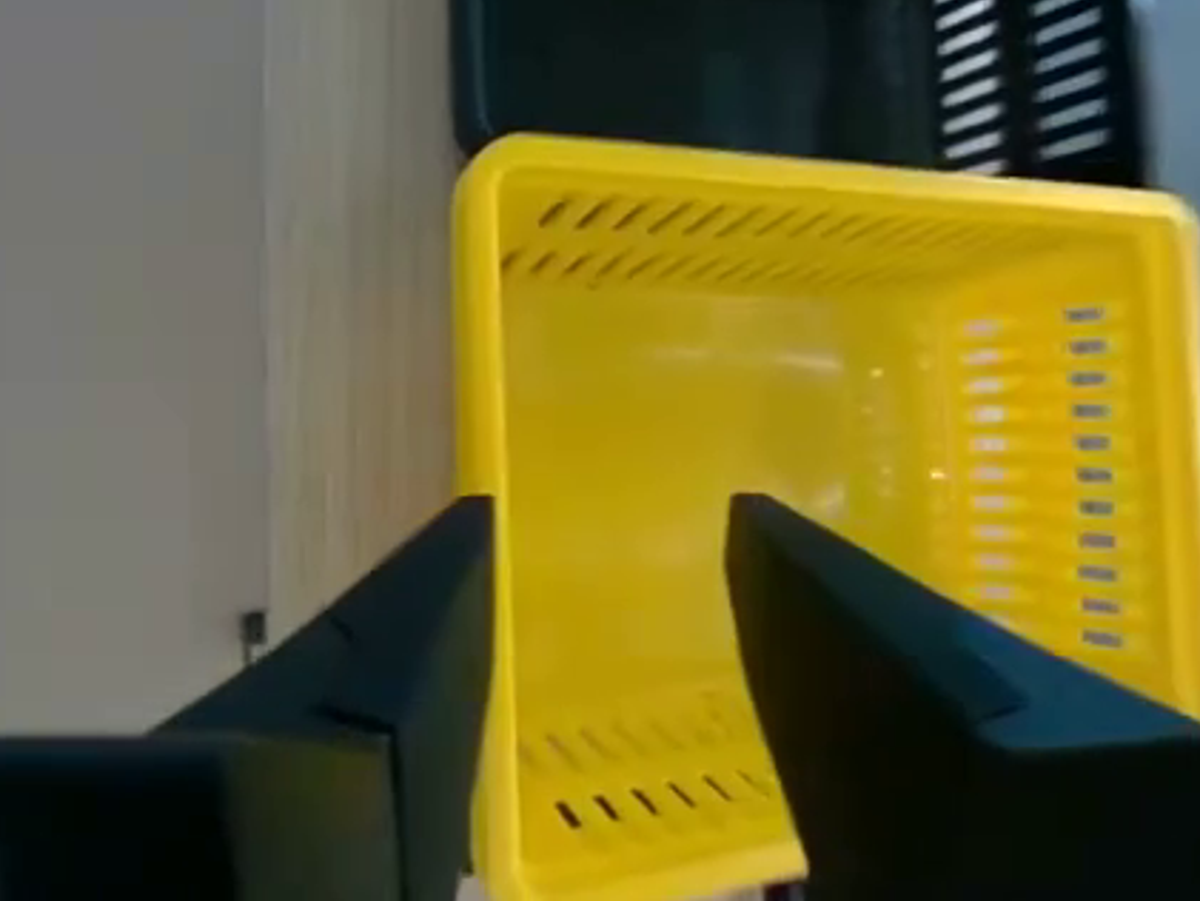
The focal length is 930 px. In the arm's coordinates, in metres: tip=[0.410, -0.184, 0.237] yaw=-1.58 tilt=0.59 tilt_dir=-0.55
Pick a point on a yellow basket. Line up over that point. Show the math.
Yellow basket: at (890, 346)
Where the gripper would land: (361, 534)
Offset right in the image: about 0.107 m
Offset up in the image: about 0.048 m
Image right, in the arm's axes = (cos(yaw), sin(yaw)) = (cos(-1.58), sin(-1.58)) = (-0.009, -1.000)
Image up, in the arm's axes = (-sin(yaw), cos(yaw)) = (1.000, -0.009)
Move = offset right * image right + offset up * image up = 0.107 * (-0.009, -1.000) + 0.048 * (1.000, -0.009) = (0.047, -0.107) m
Goal = tip + move = (0.410, -0.184) + (0.047, -0.107) = (0.457, -0.291) m
Distance to move = sqrt(0.047^2 + (-0.107)^2) = 0.117 m
Lined up already (within 0.02 m)? 0.117 >= 0.02, so no
